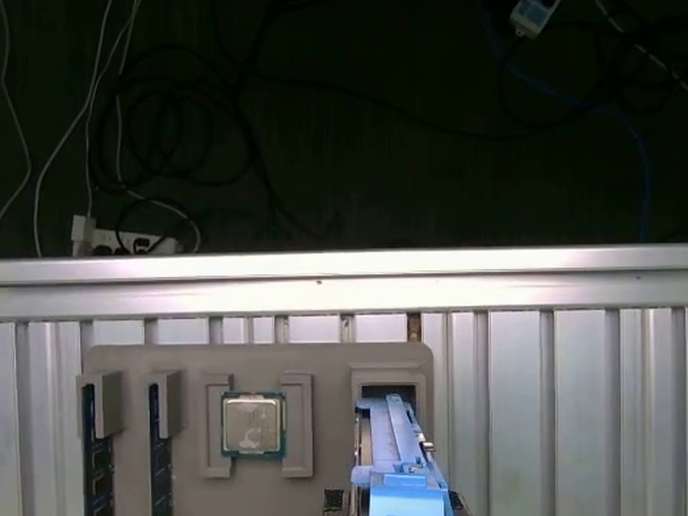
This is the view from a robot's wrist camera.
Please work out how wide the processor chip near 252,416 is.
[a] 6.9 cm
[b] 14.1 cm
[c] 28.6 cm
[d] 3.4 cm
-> d
